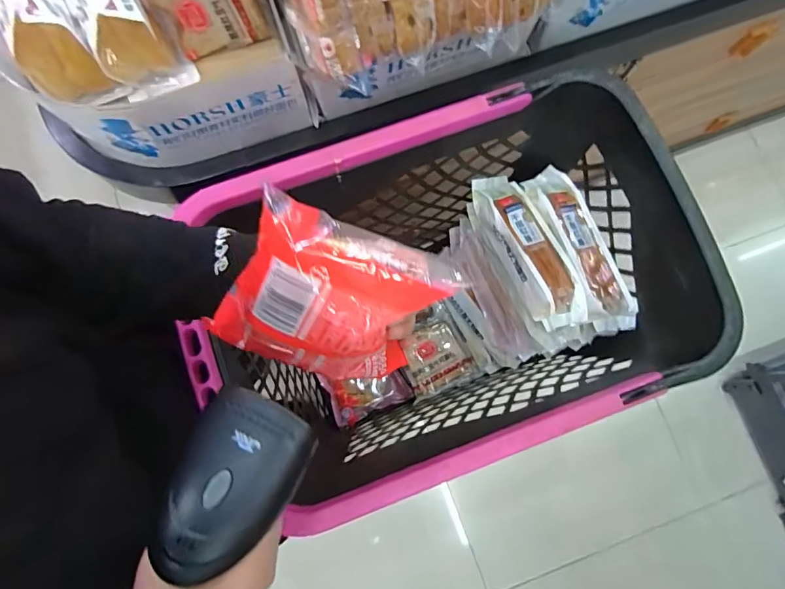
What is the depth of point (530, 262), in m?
0.64
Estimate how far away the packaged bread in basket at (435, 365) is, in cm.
84.2
